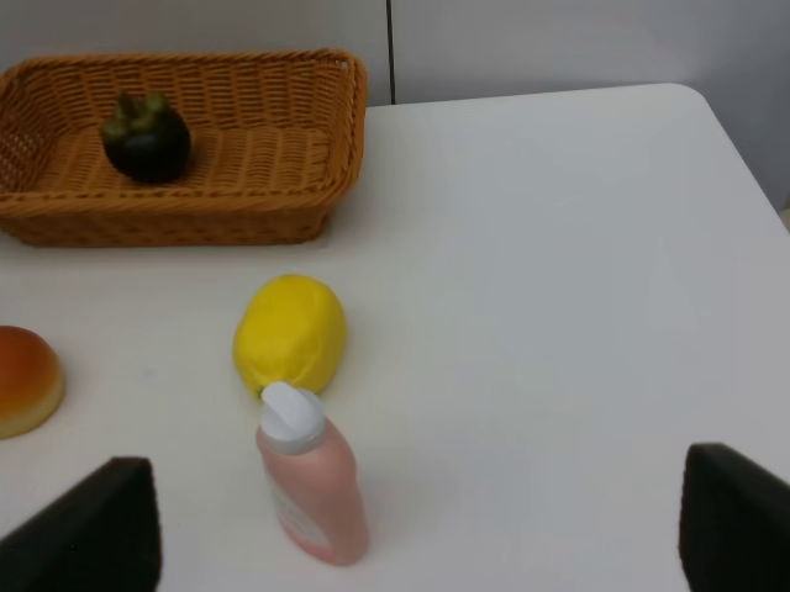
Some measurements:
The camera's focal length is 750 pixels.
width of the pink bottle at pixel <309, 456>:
1.7 in
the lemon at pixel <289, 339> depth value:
17.1 in
